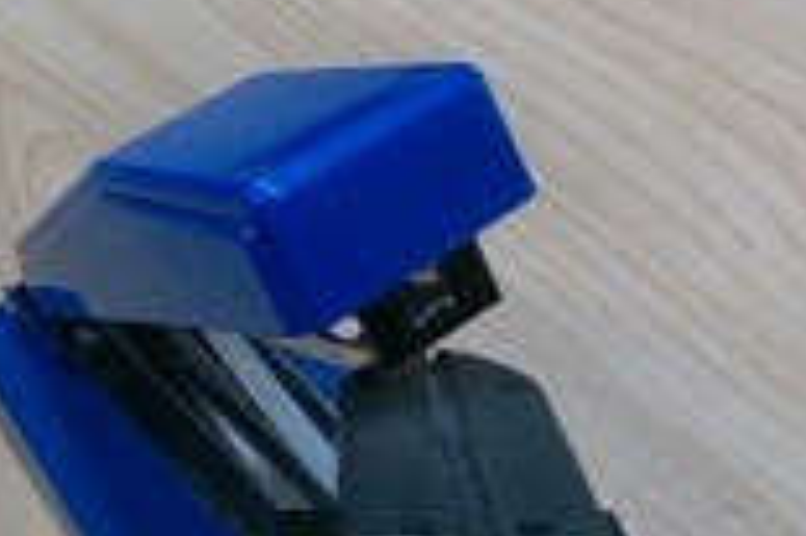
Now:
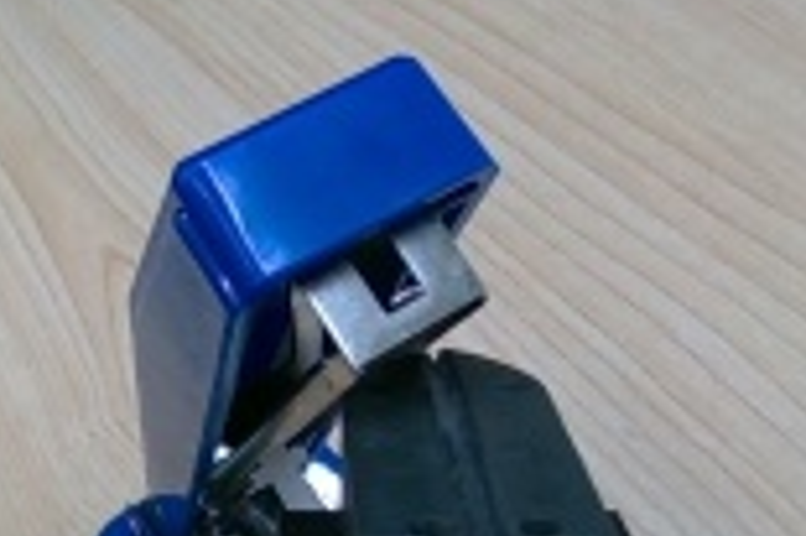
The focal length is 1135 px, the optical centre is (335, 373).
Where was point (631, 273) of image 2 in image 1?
[515, 69]
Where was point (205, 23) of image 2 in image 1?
out of view
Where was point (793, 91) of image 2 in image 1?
out of view
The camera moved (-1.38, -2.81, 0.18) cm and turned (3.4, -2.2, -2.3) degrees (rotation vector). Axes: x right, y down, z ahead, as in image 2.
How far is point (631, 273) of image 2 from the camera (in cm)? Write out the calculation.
Match in image 1: (515, 69)
Lens distortion: small
With the camera's turn undone = (515, 69) rotated by (-3.4, 2.2, 2.3) degrees = (568, 147)
Shift in y = 147 − 273 = -126 px
Pixels from centre = 147 − 373 = -226 px
Depth = (focal length × move down − pixels from centre × move ahead) ÷ shift = (1135 × (-2.81) − (-226) × 0.18) ÷ (-126) = (-3189.35 − (-40.68)) ÷ (-126) = -3148.67 ÷ (-126) = 25.0 cm
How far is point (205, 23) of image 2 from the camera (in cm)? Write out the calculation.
Match in image 1: out of view, so can't triangulate
Depth ≈ 35.5 cm
